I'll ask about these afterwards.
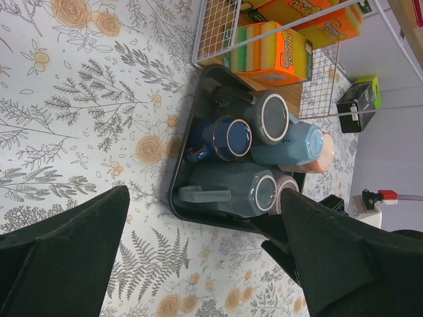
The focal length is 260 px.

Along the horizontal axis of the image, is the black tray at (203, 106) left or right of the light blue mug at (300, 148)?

left

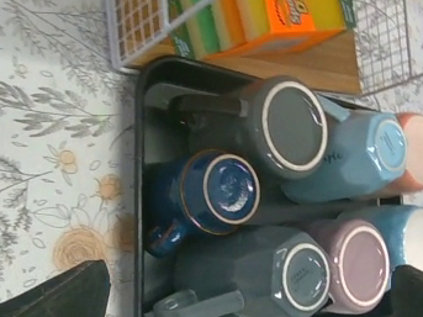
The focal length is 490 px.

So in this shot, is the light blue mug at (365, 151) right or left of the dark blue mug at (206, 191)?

right

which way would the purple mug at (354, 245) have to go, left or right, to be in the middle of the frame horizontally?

left

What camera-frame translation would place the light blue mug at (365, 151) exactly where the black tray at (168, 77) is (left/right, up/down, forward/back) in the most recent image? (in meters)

0.164 left, then 0.061 up, then 0.002 back

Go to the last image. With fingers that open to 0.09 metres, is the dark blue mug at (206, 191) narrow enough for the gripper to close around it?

yes

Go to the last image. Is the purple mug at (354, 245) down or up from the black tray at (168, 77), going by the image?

down

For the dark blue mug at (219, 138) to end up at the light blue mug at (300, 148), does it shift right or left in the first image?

right

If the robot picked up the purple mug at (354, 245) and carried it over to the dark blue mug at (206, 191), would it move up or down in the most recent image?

up

